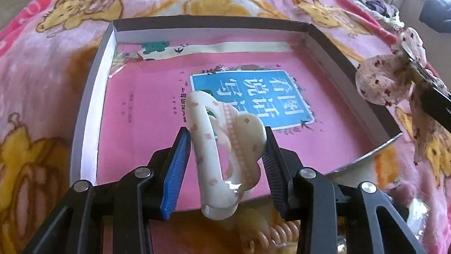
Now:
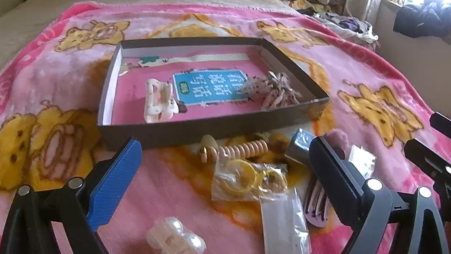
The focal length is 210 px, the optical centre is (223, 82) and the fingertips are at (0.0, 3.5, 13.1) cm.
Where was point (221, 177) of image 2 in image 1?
out of view
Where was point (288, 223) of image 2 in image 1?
out of view
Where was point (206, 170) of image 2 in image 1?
out of view
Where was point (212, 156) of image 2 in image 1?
[260, 245]
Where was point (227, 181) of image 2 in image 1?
out of view
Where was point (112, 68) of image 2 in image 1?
[98, 63]
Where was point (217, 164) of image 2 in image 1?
out of view
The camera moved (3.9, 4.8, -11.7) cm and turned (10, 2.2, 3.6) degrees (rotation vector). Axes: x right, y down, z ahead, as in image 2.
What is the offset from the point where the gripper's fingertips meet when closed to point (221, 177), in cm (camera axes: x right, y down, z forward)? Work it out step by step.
In image 1: out of view, so can't triangulate
Estimated depth ≈ 18.8 cm
Right of the camera ≈ -0.2 cm
Down from the camera ≈ 9.2 cm
Offset = (right, down, depth) − fingertips = (-0.2, 9.2, 18.8) − (0.0, 3.5, 13.1) = (-0.2, 5.7, 5.7) cm
Is that point where the fingertips would close? no
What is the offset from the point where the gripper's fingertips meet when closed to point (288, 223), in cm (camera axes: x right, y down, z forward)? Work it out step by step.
In image 1: out of view, so can't triangulate
Estimated depth ≈ 15.2 cm
Right of the camera ≈ 5.9 cm
Down from the camera ≈ 12.9 cm
Offset = (right, down, depth) − fingertips = (5.9, 12.9, 15.2) − (0.0, 3.5, 13.1) = (5.9, 9.4, 2.1) cm
Is that point where the fingertips would close? no
